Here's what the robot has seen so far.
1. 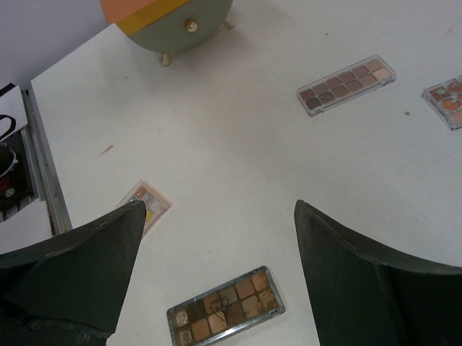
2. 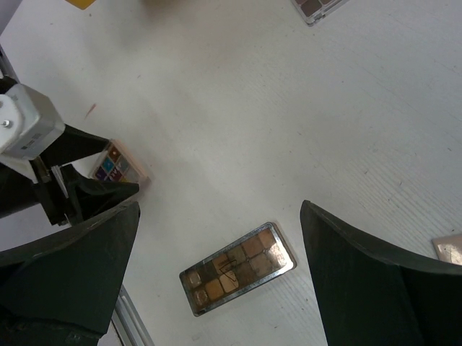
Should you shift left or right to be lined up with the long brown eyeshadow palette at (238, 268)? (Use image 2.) Right!
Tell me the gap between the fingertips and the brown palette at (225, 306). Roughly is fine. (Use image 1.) About 0.21 m from the brown palette at (225, 306).
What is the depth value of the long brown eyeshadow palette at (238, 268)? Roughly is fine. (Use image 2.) Maybe 0.30 m.
